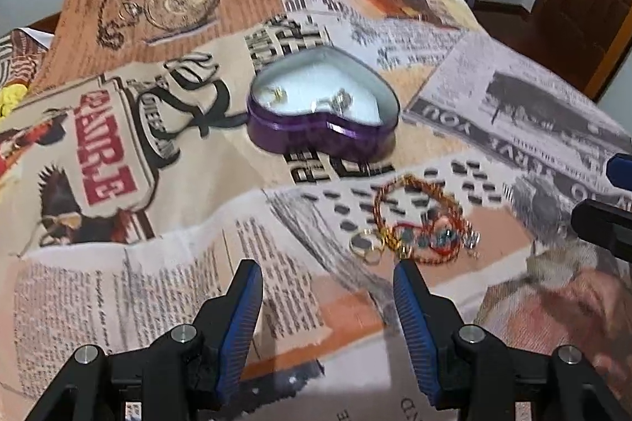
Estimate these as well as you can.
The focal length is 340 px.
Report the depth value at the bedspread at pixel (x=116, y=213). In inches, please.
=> 7.6 inches
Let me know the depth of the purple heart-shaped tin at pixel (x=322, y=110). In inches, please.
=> 8.1 inches
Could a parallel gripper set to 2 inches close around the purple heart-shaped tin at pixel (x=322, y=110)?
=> no
